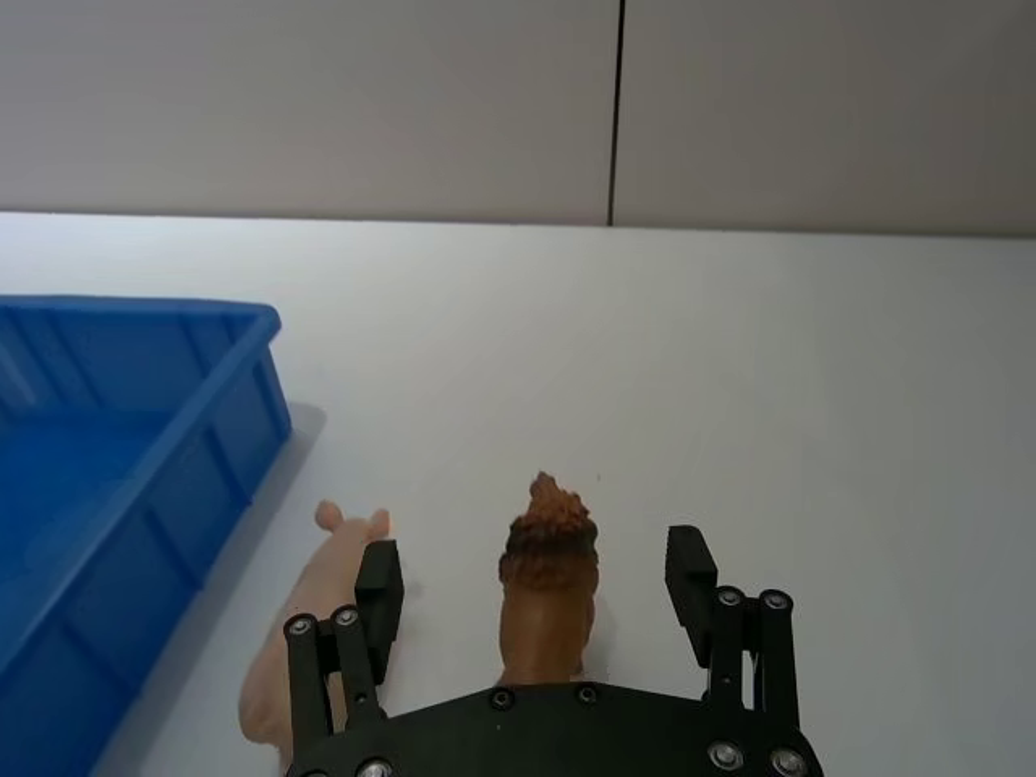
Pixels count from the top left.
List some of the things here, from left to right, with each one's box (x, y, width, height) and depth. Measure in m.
- blue plastic bin: [0, 296, 291, 481]; 0.354 m
- pink toy pig: [238, 502, 152, 272]; 0.222 m

